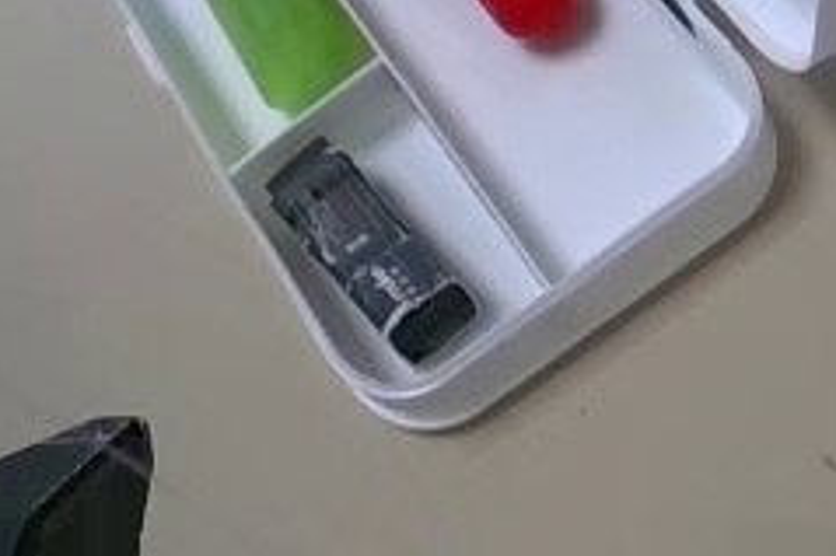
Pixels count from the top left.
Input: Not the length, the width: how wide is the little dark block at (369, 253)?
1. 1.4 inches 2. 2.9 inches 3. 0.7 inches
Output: 3.
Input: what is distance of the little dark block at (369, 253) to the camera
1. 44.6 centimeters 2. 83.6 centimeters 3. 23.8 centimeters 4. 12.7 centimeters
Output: 3.
